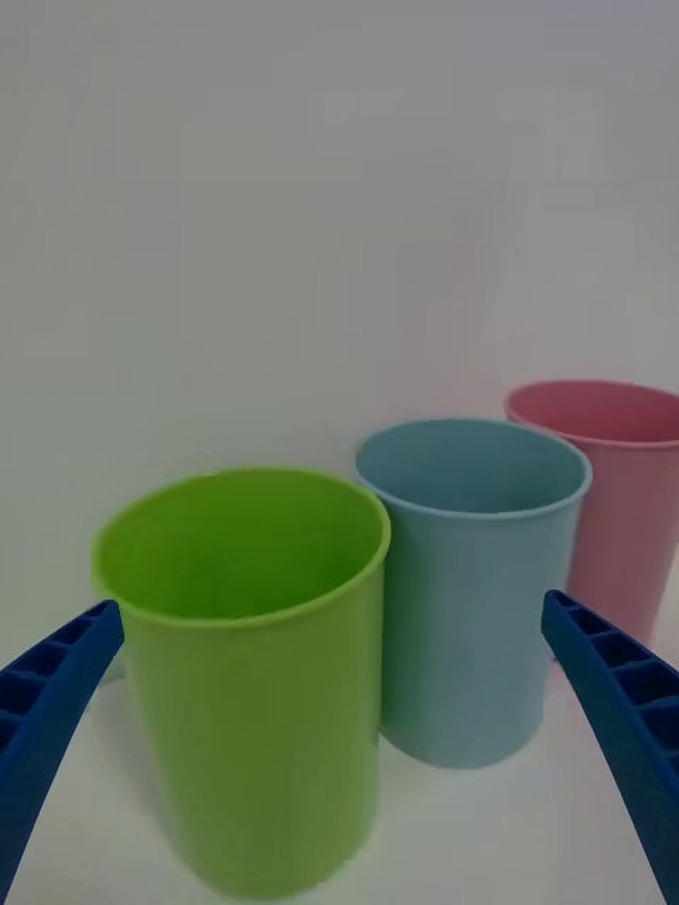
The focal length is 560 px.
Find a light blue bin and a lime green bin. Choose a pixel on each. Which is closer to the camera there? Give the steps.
Light blue bin: pixel (473, 580), depth ≈ 33.7 cm
Lime green bin: pixel (255, 666), depth ≈ 25.5 cm
Depths: 25.5 < 33.7
Closer: lime green bin
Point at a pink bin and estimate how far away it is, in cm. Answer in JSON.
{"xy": [616, 497], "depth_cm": 42.3}
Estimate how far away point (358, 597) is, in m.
0.271
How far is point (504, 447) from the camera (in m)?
0.450
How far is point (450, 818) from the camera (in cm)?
37.7
